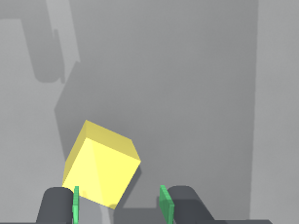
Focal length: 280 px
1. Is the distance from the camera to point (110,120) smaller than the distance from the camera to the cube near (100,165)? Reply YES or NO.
NO
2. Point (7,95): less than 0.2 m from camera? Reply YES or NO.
YES
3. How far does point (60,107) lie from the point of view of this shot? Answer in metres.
~0.153 m
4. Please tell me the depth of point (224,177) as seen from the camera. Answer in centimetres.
~18.7 cm
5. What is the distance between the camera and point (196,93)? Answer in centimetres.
~16.9 cm
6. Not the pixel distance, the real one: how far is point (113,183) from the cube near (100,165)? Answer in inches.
~0.5 in
